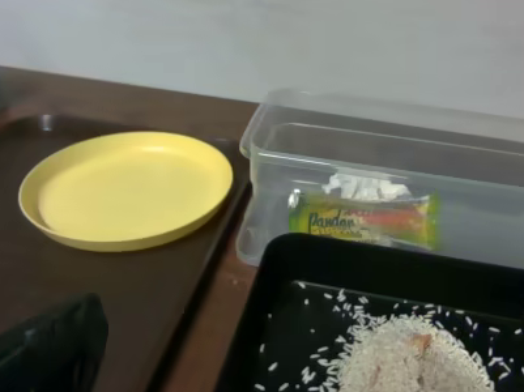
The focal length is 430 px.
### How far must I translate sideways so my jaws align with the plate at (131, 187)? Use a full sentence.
The lateral move that lines the hand up with the plate at (131, 187) is 16.9 centimeters to the left.

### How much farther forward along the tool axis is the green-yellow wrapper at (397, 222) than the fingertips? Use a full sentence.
The approach depth from the fingertips to the green-yellow wrapper at (397, 222) is about 23.8 centimeters.

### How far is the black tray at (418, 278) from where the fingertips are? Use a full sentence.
The gap from the gripper tips to the black tray at (418, 278) is around 22.9 centimeters.

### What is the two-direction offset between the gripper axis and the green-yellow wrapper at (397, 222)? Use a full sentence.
It's 7.6 centimeters to the right and 11.9 centimeters down in the gripper's frame.

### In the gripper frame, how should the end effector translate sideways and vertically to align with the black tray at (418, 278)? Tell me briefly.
Shift 8.0 centimeters to the right and 12.6 centimeters down.

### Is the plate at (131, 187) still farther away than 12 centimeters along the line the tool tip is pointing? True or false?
true

